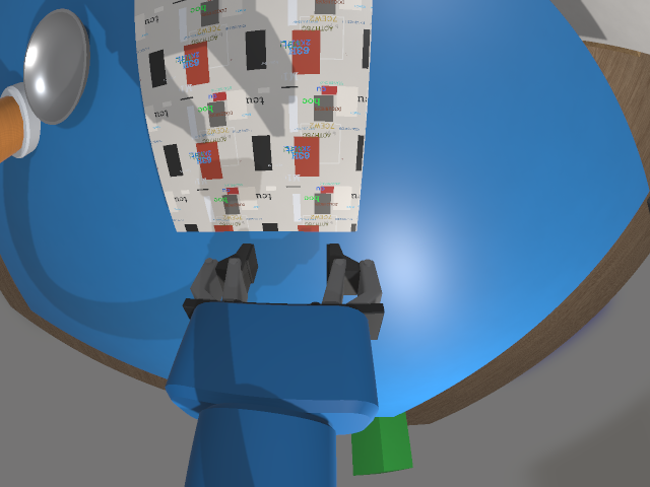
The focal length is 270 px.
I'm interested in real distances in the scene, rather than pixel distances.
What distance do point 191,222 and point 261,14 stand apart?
6.87 inches

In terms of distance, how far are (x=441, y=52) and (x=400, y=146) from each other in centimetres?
8.3

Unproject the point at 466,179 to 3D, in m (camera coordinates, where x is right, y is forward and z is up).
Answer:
(0.126, 0.207, 0.057)

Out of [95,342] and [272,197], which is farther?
[95,342]

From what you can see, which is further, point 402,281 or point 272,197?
point 402,281

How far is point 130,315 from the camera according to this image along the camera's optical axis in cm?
33.9

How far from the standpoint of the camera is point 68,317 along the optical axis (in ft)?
1.22

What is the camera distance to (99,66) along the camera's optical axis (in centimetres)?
13.0

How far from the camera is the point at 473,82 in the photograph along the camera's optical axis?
155mm

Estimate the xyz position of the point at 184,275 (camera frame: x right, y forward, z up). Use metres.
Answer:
(-0.164, 0.278, -0.037)

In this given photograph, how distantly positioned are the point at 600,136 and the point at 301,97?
0.32 meters

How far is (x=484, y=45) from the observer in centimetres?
13.4

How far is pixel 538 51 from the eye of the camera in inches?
4.99

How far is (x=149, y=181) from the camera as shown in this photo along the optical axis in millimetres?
204

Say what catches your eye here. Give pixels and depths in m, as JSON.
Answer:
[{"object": "book", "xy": [257, 110], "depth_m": 0.158}]

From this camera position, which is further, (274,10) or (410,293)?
(410,293)

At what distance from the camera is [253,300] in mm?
304

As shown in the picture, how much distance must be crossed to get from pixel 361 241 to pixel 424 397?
53.8cm
